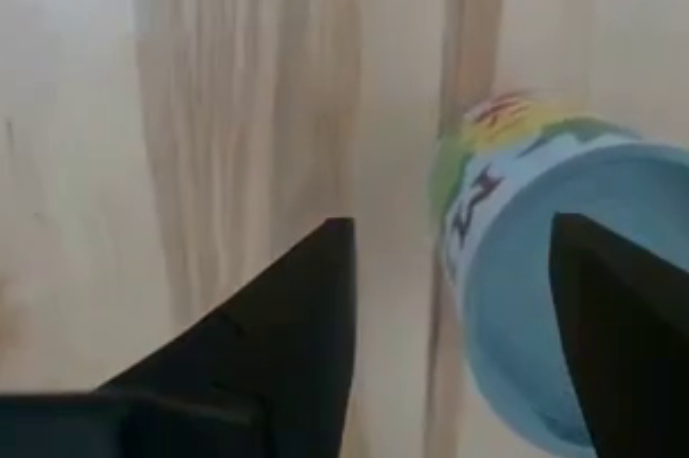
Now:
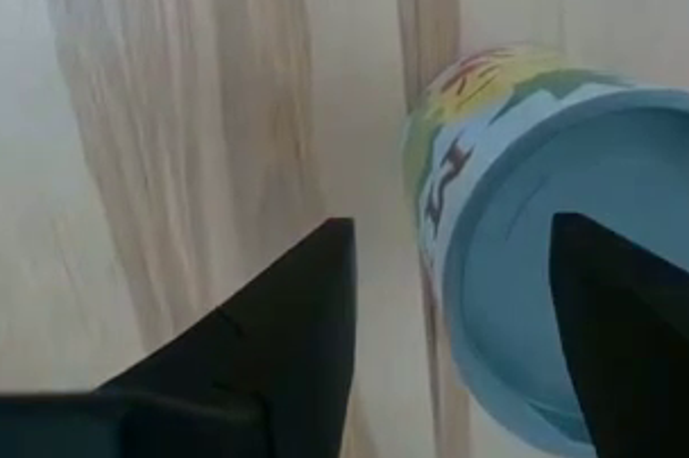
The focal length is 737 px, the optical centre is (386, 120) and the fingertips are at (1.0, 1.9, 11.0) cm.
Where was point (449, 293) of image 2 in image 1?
[469, 303]
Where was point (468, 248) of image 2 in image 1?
[489, 262]
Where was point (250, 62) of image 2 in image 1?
[305, 76]
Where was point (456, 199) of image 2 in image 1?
[483, 218]
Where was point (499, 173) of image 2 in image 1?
[524, 201]
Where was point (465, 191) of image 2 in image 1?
[492, 212]
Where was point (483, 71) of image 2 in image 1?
[514, 110]
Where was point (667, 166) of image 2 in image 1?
[668, 217]
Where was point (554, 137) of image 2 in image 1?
[575, 175]
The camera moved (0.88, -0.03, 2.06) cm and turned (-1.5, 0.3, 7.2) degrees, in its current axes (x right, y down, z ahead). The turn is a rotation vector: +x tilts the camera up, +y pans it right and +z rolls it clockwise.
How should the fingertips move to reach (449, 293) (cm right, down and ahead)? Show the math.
Match in image 1: (469, 303)
Lens distortion: small
With the camera's turn undone = (469, 303) rotated by (1.5, -0.3, -7.2) degrees = (486, 271)
Shift in x = 486 - 449 = 37 px
Pixels from centre = 486 - 386 = 100 px
Depth = (focal length * move right - pixels from centre * move ahead) / shift = (737 * 0.88 - 100 * 2.06) / 37 = (648.56 - 206) / 37 = 442.56 / 37 = 12.0 cm
Right of the camera = (x - centre x) * depth / focal length = (449 - 386) * 12.0 / 737 = 1.0 cm
Down from the camera = (y - centre y) * depth / focal length = (293 - 120) * 12.0 / 737 = 2.8 cm
Offset = (right, down, depth) - fingertips = (1.0, 2.8, 12.0) - (1.0, 1.9, 11.0) = (0.0, 0.9, 1.0) cm
If I closed now, would that point be between the fingertips? maybe
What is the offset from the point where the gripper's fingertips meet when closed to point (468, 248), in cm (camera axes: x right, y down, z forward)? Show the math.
Match in image 1: (489, 262)
Lens distortion: small
With the camera's turn undone = (489, 262) rotated by (1.5, -0.3, -7.2) degrees = (500, 228)
Shift in x = 500 - 468 = 32 px
Pixels from centre = 500 - 386 = 114 px
Depth = (focal length * move right - pixels from centre * move ahead) / shift = (737 * 0.88 - 114 * 2.06) / 32 = (648.56 - 234.84) / 32 = 413.72 / 32 = 12.9 cm
Right of the camera = (x - centre x) * depth / focal length = (468 - 386) * 12.9 / 737 = 1.4 cm
Down from the camera = (y - centre y) * depth / focal length = (248 - 120) * 12.9 / 737 = 2.2 cm
Offset = (right, down, depth) - fingertips = (1.4, 2.2, 12.9) - (1.0, 1.9, 11.0) = (0.4, 0.3, 1.9) cm
If I closed now, would that point be between the fingertips? no
